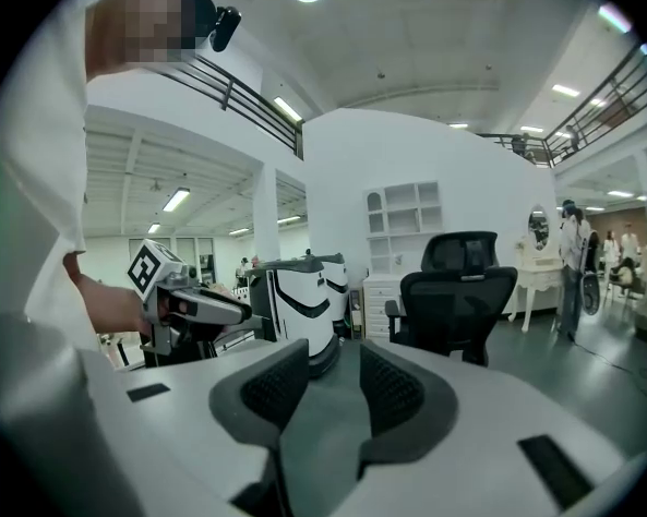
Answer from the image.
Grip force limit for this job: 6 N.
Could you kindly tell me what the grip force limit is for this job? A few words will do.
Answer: The limit is 6 N.
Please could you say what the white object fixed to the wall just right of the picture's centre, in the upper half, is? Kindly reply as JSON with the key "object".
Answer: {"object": "shelf"}
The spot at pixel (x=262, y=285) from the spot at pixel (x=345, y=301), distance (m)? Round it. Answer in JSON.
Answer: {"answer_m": 1.1}
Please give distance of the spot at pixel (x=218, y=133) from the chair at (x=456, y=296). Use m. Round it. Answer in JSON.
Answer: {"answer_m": 2.3}
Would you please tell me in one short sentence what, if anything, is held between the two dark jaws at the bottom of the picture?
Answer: The jaws are open and holding nothing.
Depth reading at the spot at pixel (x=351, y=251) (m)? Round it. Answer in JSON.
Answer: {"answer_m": 2.4}
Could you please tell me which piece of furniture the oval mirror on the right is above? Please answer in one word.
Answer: Table
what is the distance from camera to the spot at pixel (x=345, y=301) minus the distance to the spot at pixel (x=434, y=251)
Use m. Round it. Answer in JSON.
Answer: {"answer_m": 1.4}
